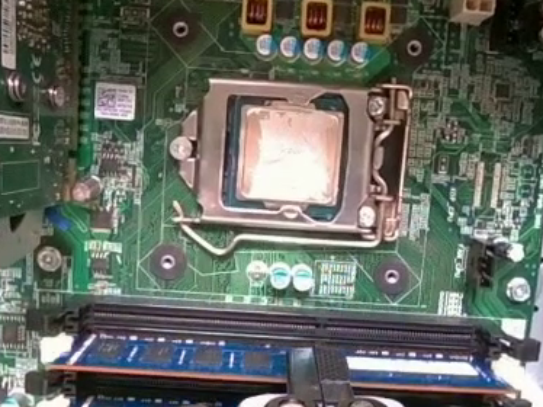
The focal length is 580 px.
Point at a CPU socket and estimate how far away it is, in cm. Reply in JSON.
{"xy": [305, 160], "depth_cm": 18.2}
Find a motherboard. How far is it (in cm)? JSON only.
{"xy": [260, 87], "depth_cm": 18.1}
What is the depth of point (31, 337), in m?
0.191
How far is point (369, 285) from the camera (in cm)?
19.2
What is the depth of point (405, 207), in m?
0.190
